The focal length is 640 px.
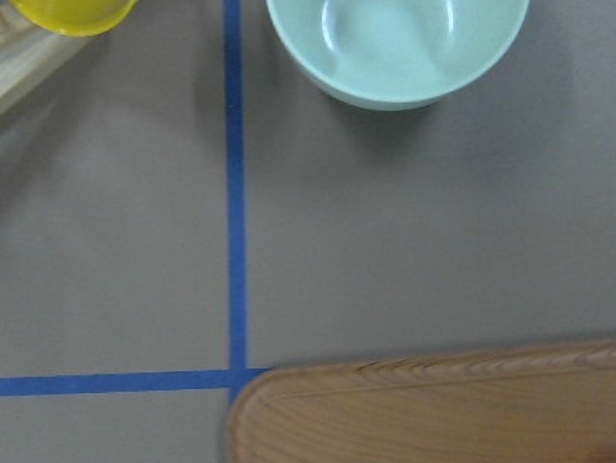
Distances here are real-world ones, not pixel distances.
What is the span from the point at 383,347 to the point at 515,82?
0.173 meters

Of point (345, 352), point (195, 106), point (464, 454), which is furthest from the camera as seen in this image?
point (195, 106)

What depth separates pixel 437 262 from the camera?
14.26 inches

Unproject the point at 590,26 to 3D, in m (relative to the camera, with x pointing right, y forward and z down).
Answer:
(0.167, 0.393, -0.121)

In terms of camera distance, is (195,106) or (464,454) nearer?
(464,454)

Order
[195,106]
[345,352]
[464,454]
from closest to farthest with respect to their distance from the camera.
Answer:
[464,454], [345,352], [195,106]

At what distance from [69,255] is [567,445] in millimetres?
288

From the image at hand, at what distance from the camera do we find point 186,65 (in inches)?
14.93

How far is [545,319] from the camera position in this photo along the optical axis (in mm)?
358

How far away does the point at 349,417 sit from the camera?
33.1 cm

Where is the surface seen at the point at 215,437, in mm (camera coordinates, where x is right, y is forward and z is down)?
(-50, 339, 112)

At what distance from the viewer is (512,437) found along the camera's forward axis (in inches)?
13.02

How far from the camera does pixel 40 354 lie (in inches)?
13.55

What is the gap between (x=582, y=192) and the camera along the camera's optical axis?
0.373 m

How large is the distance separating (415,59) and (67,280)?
9.28 inches

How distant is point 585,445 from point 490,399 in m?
0.053

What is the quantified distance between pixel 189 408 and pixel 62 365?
2.95 inches

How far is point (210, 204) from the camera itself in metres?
0.364

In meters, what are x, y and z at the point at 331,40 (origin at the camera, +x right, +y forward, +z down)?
(0.014, 0.375, -0.110)

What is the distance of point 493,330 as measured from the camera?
1.166ft

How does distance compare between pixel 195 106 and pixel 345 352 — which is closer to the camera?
pixel 345 352

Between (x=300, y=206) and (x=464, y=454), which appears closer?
(x=464, y=454)

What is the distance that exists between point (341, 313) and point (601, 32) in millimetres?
228
